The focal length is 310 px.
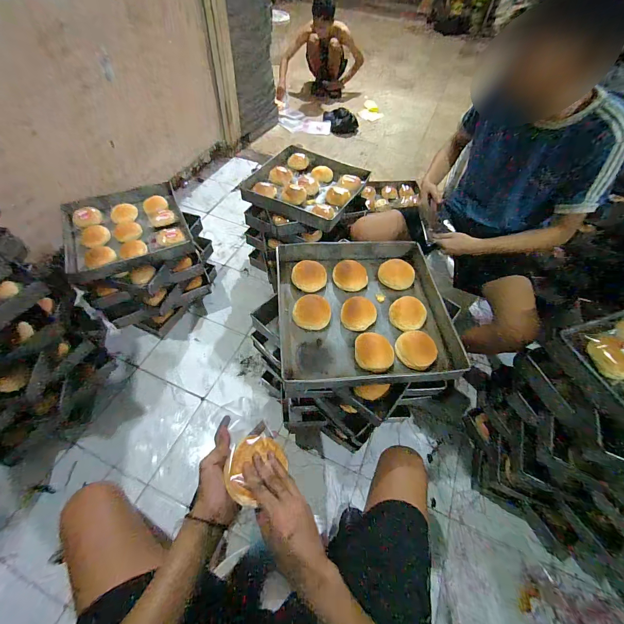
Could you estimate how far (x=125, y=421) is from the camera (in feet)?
3.82

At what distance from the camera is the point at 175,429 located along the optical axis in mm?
1132

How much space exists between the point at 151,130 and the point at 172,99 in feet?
0.78

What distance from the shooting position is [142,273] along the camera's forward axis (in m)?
1.19

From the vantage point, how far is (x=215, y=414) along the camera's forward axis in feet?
3.91

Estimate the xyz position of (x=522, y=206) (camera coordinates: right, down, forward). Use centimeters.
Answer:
(66.8, -33.5, 98.0)

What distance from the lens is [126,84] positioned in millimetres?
1516

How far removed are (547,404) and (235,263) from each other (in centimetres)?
140.2

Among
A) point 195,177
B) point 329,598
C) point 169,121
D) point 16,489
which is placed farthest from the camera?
point 195,177

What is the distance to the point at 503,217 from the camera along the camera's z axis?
3.423 ft

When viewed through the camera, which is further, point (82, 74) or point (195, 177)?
point (195, 177)

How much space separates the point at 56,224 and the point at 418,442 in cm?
183.4

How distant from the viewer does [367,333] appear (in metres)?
0.76

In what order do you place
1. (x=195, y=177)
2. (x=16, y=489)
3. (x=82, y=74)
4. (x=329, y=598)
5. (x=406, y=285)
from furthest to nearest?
(x=195, y=177)
(x=82, y=74)
(x=16, y=489)
(x=406, y=285)
(x=329, y=598)

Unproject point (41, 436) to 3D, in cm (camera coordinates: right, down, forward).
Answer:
(-90.3, 41.7, 102.9)

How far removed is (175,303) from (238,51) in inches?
79.15

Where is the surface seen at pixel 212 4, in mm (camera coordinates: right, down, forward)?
(-562, -1733, 1741)

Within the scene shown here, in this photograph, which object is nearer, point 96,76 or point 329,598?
point 329,598

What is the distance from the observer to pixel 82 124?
1.39 m

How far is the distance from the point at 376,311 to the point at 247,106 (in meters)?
2.41

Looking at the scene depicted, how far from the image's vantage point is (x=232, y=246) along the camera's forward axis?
1.73 metres

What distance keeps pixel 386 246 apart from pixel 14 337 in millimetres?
1134
